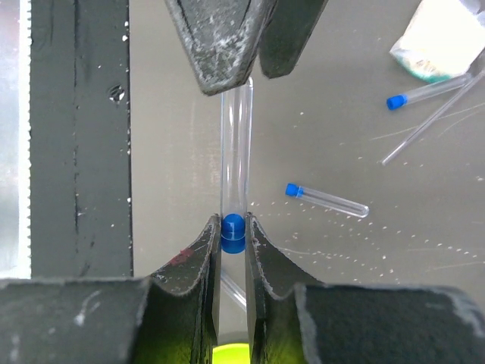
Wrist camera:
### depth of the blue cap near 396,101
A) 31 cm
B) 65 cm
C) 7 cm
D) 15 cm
A

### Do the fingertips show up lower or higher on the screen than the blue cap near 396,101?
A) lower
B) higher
A

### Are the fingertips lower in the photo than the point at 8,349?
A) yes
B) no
B

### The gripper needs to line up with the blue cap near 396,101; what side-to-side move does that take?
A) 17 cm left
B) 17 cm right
B

